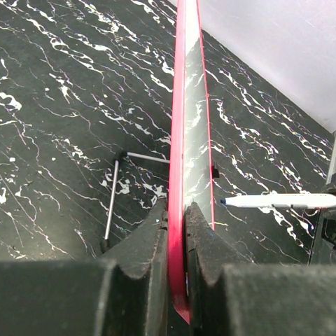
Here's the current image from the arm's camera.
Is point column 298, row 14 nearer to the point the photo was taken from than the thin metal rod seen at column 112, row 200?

No.

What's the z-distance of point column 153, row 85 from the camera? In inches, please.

22.6 inches.

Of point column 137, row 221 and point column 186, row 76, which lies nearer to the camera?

Point column 186, row 76.

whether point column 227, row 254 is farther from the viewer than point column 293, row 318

Yes.

